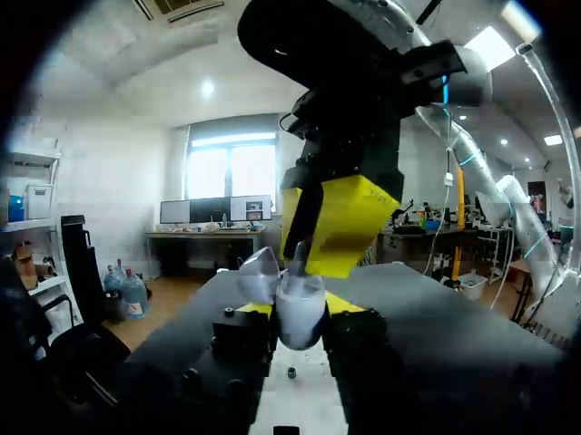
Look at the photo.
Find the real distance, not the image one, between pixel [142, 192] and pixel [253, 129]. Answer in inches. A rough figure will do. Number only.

78

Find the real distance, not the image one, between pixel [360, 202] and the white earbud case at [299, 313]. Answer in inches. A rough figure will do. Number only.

2

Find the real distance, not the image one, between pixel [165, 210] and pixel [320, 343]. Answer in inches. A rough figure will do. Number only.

108

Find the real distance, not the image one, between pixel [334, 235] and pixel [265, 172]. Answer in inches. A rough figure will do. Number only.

116

